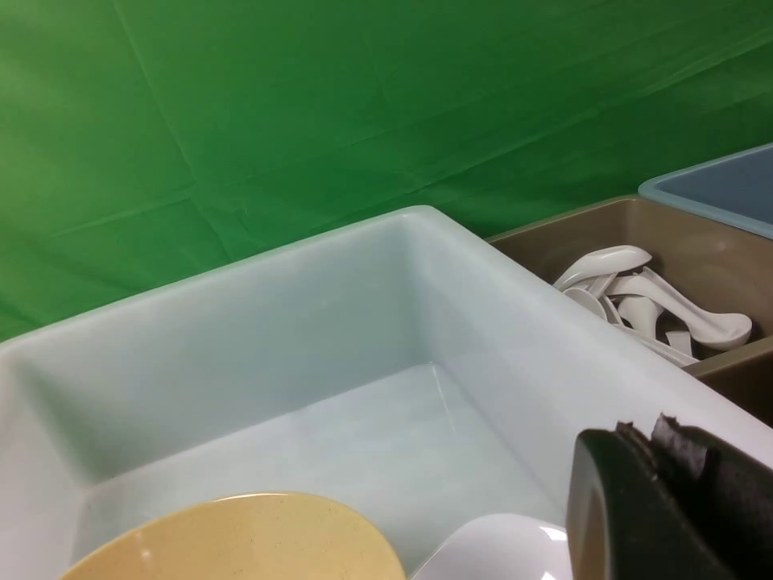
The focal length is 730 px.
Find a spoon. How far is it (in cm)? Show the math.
Pixel: (611, 260)
Endpoints: (561, 275), (645, 250)
Apparent span = √((645 − 561)² + (275 − 250)²) = 88 px
True span ≈ 7.7 cm
Depth = focal length × true span / apparent span = 730 × 7.7 / 88 = 63.9 cm
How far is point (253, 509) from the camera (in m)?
0.415
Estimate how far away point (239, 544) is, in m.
0.412
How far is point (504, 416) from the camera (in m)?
0.521
